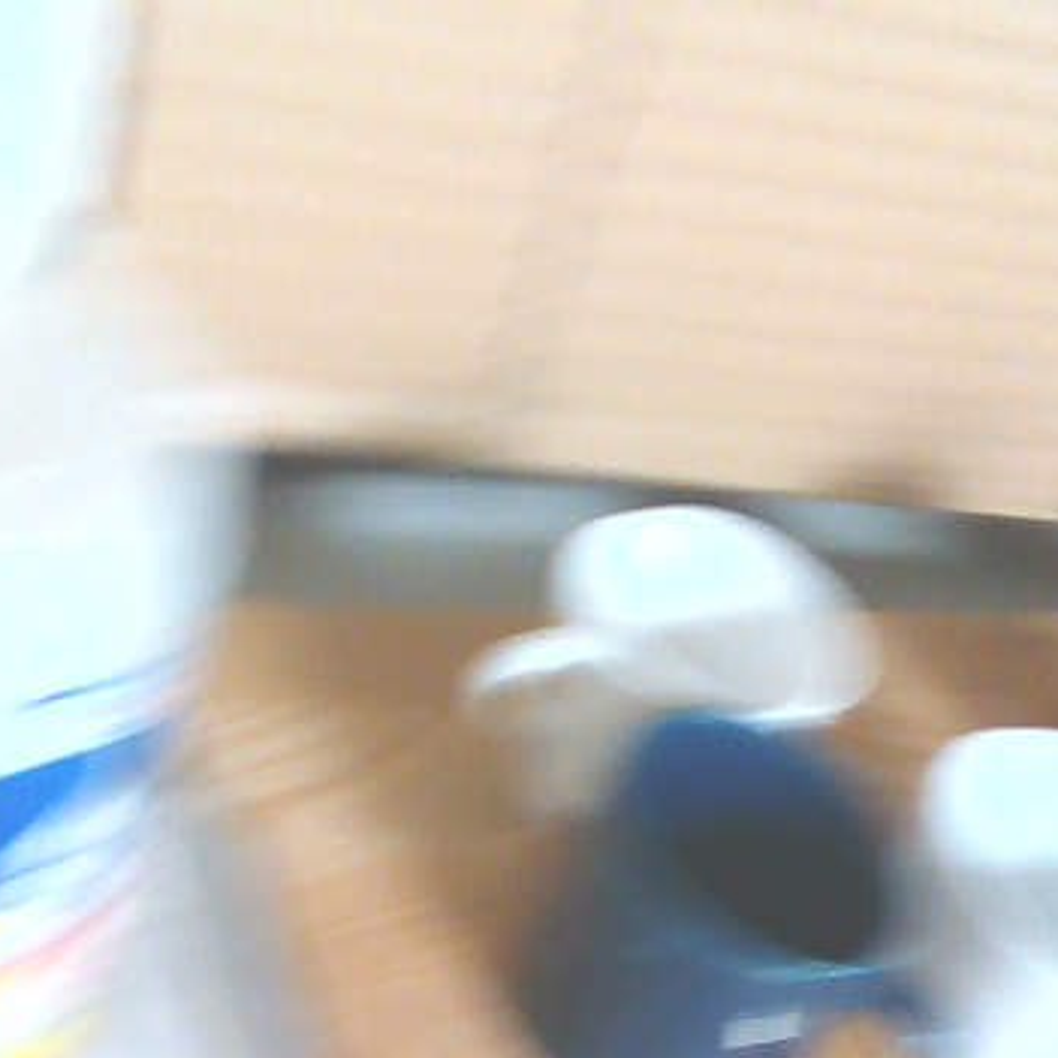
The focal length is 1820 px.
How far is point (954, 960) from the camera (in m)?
0.533
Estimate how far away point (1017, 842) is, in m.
0.572
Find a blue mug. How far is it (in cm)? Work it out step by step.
Pixel: (661, 957)
Edges: (543, 921), (910, 934)
Apparent span = sqrt((910 - 543)^2 + (934 - 921)^2) = 367 px
Real span ≈ 9.6 cm
Depth = focal length * real span / apparent span = 1820 * 9.6 / 367 = 47.6 cm
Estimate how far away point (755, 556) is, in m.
0.583
